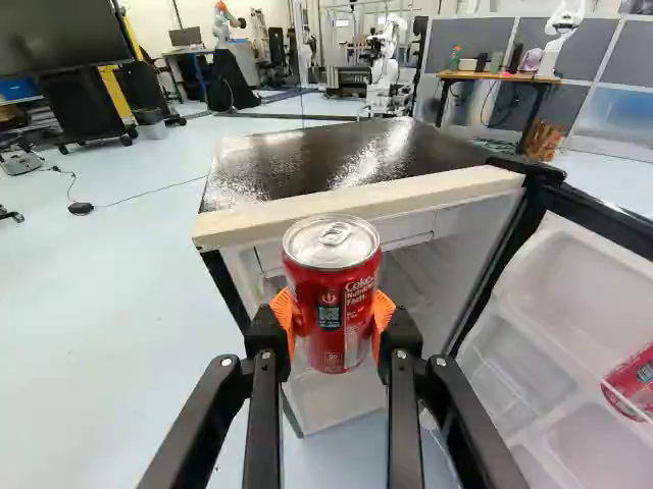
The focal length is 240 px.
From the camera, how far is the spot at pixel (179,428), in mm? 91 millimetres
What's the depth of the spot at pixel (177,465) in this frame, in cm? 7.9 centimetres
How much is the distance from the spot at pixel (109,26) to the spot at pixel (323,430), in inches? 155.1 inches
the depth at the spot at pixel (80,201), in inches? 81.6 inches
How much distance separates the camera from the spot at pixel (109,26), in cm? 231.0 centimetres
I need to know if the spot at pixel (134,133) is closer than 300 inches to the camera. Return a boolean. True
